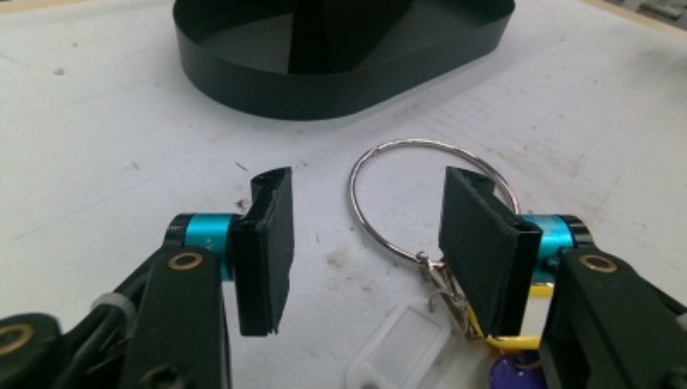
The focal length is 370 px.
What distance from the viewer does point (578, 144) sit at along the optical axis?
0.240 m

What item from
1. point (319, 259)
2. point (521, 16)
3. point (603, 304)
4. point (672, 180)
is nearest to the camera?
point (603, 304)

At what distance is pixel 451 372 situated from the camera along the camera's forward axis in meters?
0.133

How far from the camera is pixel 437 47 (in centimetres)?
24.8

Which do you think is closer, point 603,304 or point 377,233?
point 603,304

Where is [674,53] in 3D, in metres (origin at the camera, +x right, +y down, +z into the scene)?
(0.321, -0.136, 0.365)

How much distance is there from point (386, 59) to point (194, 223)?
240mm

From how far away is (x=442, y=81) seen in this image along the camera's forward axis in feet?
0.892

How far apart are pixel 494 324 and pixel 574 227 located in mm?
28

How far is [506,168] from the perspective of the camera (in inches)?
8.44

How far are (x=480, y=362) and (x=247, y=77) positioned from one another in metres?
0.172

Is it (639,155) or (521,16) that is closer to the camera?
(639,155)

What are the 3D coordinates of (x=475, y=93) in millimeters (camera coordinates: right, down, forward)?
(94, -72, 267)

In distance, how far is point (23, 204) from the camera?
0.509 ft

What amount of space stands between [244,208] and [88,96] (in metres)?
0.124

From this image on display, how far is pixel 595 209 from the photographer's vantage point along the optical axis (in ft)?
0.659

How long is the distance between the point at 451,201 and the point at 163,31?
0.854 feet

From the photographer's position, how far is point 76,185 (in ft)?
0.542

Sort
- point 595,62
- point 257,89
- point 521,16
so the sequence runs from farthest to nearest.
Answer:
1. point 521,16
2. point 595,62
3. point 257,89

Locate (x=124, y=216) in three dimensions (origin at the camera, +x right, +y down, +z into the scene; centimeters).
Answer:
(-9.5, 1.0, 15.8)

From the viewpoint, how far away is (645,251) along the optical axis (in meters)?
0.186

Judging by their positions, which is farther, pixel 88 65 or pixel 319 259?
pixel 88 65
